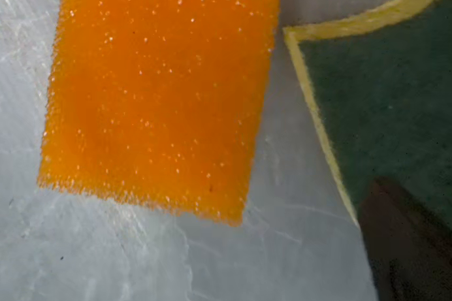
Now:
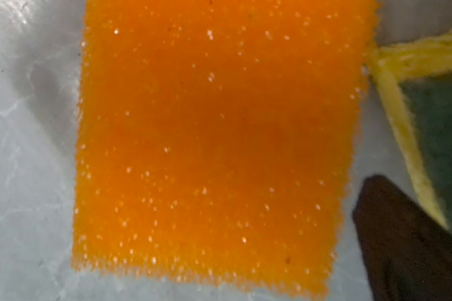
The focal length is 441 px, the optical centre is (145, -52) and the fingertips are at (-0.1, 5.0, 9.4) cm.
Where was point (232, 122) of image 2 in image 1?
[172, 68]
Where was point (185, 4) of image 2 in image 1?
out of view
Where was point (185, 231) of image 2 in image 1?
[130, 158]
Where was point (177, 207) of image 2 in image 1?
[124, 138]
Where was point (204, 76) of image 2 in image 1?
[151, 29]
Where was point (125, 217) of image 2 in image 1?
[82, 144]
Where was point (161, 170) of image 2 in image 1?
[113, 105]
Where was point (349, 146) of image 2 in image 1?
[261, 93]
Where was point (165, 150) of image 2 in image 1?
[119, 89]
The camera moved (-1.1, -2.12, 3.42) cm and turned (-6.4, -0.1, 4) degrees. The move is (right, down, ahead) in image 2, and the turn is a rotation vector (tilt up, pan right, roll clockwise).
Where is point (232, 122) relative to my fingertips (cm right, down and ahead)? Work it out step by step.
Match in image 1: (172, 68)
Lens distortion: small
Corrected for the turn = (172, 68) rotated by (6.4, 0.1, -4) degrees = (179, 14)
Disparity in y = 14 − 122 = -108 px
Pixels from centre = 14 − (-52) = 66 px
Depth = (focal length × move down − pixels from centre × move ahead) / disparity = (441 × (-2.12) − 66 × 3.42) / (-108) = (-934.92 − 225.72) / (-108) = -1160.64 / (-108) = 10.7 cm
Right of the camera ≈ 2.1 cm
Down from the camera ≈ 4.0 cm
Offset = (right, down, depth) − fingertips = (2.1, 4.0, 10.7) − (-0.1, 5.0, 9.4) = (2.2, -1.0, 1.3) cm
Would the fingertips close on that exact spot? no
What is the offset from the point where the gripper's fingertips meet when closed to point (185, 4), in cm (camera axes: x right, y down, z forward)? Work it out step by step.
Match in image 1: out of view, so can't triangulate
Depth by eye ≈ 10.2 cm
Right of the camera = (x − centre x) × depth / focal length = (185 − 145) × 10.2 / 441 = 0.9 cm
Down from the camera = (y − centre y) × depth / focal length = (4 − (-52)) × 10.2 / 441 = 1.3 cm
Offset = (right, down, depth) − fingertips = (0.9, 1.3, 10.2) − (-0.1, 5.0, 9.4) = (1.0, -3.7, 0.8) cm
Would the fingertips close on that exact spot? no
